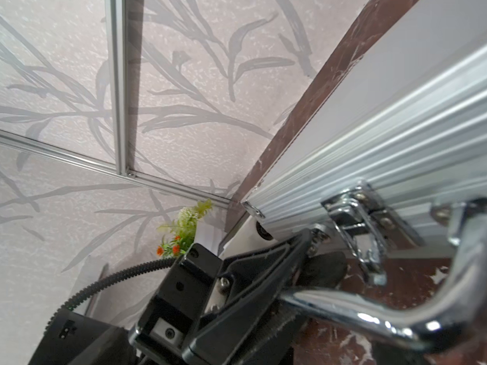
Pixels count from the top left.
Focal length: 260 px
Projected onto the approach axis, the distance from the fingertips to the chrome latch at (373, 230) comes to 3.0 centimeters.
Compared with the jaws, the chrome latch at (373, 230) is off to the right.
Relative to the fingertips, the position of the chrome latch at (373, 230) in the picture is higher.
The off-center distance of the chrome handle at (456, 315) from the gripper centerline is 4.9 centimeters right.
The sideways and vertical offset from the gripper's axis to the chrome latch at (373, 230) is 5.3 centimeters right and 2.4 centimeters up.
